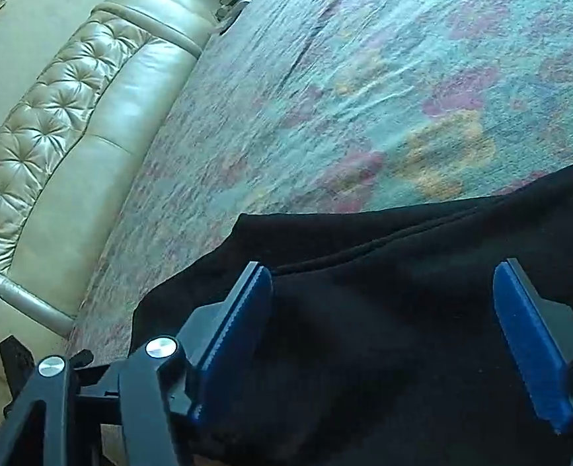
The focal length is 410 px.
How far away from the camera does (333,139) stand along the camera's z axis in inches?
16.72

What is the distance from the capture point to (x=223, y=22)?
6.166 ft

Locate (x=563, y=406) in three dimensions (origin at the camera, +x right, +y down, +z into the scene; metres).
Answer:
(0.050, 0.037, 0.061)

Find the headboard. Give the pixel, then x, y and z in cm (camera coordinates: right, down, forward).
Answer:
(52,158), at (-88.3, -22.3, 132.0)

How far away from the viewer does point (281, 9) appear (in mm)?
1024

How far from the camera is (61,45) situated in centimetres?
168.8

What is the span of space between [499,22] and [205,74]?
1.265m

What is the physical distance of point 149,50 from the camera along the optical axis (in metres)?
1.667

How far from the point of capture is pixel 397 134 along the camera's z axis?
0.337 meters

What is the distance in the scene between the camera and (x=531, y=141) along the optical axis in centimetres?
21.8

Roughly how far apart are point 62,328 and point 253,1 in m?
1.564

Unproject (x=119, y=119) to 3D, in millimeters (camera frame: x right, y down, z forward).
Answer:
(-683, -410, 1488)

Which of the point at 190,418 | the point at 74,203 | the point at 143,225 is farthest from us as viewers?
the point at 74,203

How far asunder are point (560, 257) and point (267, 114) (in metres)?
0.548

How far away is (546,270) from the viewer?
0.483 ft

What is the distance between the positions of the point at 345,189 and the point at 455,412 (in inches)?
9.24

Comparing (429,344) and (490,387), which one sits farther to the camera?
(429,344)

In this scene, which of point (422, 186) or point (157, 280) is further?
point (157, 280)
